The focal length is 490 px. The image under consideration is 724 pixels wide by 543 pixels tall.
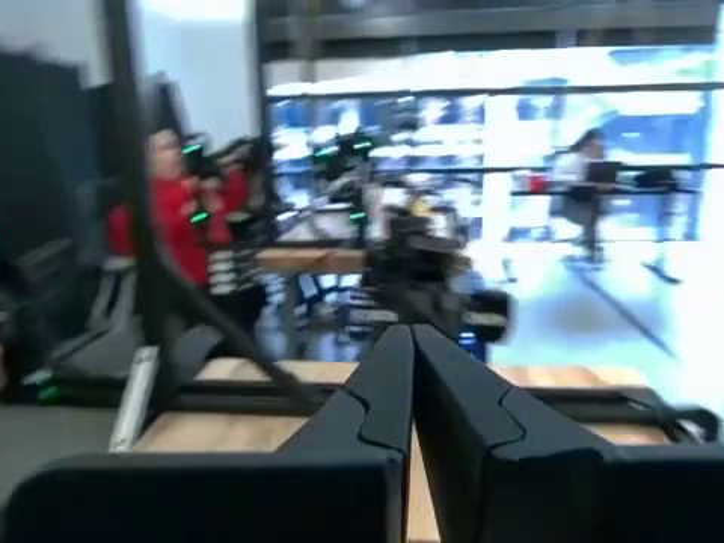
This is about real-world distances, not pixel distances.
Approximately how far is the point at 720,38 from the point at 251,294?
4.288 meters

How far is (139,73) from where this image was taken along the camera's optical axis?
0.641 meters

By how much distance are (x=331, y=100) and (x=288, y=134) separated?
49.5cm

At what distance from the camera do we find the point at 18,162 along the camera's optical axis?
2735mm

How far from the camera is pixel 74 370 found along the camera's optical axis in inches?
32.59

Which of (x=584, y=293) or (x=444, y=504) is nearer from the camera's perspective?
(x=444, y=504)

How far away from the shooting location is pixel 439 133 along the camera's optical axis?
14.262ft

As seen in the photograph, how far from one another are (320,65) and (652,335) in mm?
3433

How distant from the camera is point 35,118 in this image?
2.843 meters

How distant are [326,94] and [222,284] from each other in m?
3.014

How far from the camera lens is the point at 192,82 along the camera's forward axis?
3669 millimetres

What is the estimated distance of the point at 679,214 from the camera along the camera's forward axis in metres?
4.081

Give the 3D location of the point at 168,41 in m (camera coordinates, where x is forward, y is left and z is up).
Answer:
(3.623, 1.429, 1.698)

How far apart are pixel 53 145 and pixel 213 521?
3.546m

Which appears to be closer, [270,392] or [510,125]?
[270,392]

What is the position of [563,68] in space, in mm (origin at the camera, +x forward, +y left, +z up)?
(4101, -1707, 1719)

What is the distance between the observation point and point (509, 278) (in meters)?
3.831

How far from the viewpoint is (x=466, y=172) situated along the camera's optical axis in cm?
437.4

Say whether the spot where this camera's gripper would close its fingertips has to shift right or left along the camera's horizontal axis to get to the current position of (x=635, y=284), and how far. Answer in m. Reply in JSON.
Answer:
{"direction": "right", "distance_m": 2.005}

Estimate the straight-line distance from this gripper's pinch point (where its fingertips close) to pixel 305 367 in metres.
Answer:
0.777

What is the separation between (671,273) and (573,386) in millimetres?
3637

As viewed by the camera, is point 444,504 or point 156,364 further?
point 156,364

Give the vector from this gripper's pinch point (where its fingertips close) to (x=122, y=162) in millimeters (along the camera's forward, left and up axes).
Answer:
(553, 333, 164)

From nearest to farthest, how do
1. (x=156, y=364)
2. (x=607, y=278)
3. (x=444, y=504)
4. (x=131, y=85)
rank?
(x=444, y=504) → (x=131, y=85) → (x=156, y=364) → (x=607, y=278)

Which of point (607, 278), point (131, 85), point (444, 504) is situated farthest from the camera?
point (607, 278)

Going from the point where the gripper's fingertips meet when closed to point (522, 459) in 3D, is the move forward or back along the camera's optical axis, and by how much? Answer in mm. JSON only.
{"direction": "back", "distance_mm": 54}

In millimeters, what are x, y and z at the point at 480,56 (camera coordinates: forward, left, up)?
(4181, -1018, 1847)
